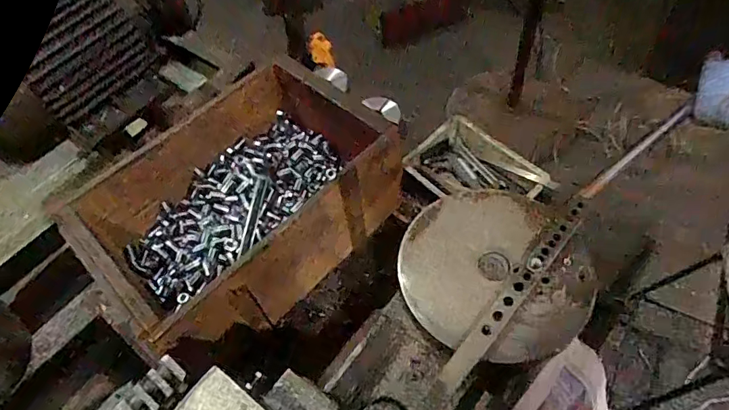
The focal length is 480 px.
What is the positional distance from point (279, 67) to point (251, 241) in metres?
0.233

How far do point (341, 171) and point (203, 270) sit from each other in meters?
0.224

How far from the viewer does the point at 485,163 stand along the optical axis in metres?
0.702

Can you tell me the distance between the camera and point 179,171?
0.645 metres

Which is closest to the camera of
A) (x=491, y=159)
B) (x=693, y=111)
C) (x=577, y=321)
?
(x=577, y=321)

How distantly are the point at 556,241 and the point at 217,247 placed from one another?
0.408 meters

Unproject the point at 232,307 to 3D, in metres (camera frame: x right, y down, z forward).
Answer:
(-0.140, 0.109, 0.510)

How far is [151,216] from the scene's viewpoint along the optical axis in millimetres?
649

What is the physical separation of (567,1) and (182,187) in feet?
1.666

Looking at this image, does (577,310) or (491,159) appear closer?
(577,310)

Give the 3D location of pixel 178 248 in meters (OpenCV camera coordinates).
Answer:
(-0.244, 0.057, 0.629)

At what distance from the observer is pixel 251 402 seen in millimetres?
372

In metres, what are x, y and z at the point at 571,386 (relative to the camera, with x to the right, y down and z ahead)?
(0.227, 0.199, 0.524)

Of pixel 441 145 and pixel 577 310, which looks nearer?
pixel 577 310

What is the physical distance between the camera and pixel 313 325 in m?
0.606

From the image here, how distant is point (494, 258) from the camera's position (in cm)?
48.4

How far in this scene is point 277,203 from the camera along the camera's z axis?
0.636 m

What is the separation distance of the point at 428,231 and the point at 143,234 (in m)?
0.398

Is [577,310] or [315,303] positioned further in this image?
[315,303]

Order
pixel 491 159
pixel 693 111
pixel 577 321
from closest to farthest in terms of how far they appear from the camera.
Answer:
pixel 577 321, pixel 693 111, pixel 491 159

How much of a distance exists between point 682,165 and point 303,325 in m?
0.577

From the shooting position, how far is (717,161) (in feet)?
2.202

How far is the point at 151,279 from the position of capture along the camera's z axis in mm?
626
